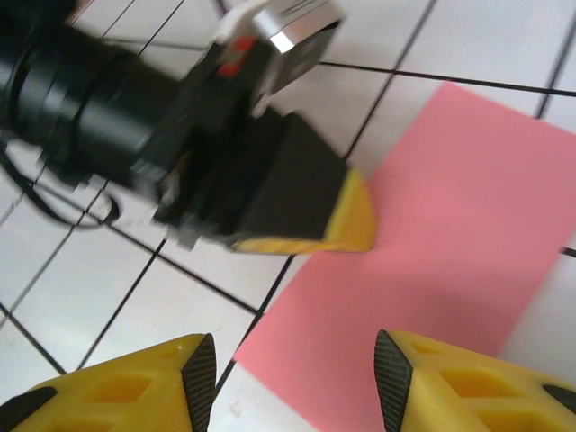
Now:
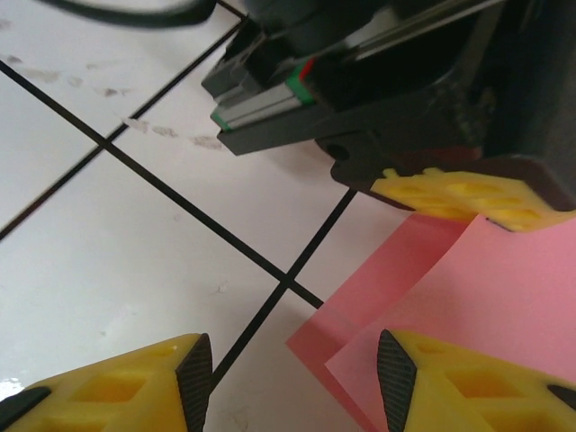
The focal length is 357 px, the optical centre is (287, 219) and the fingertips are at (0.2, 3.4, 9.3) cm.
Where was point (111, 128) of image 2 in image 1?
[157, 244]
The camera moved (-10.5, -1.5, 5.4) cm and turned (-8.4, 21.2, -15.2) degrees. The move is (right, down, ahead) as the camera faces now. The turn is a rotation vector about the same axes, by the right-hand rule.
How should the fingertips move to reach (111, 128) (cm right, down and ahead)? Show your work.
Match in image 1: (157, 244)
Lens distortion: small
Without the rotation = (157, 244) rotated by (8.4, -21.2, 15.2) degrees = (-21, 126)
Shift in x = -21 − 111 = -132 px
Pixels from centre = -21 − 287 = -308 px
Depth = (focal length × move right − pixels from centre × move ahead) / shift = (357 × (-10.5) − (-308) × 5.4) / (-132) = (-3748.5 − (-1663.2)) / (-132) = -2085.3 / (-132) = 15.8 cm
Right of the camera = (x − centre x) × depth / focal length = (111 − 287) × 15.8 / 357 = -7.8 cm
Down from the camera = (y − centre y) × depth / focal length = (128 − 219) × 15.8 / 357 = -4.0 cm
Offset = (right, down, depth) − fingertips = (-7.8, -4.0, 15.8) − (0.2, 3.4, 9.3) = (-8.0, -7.4, 6.5) cm
Between the fingers? no
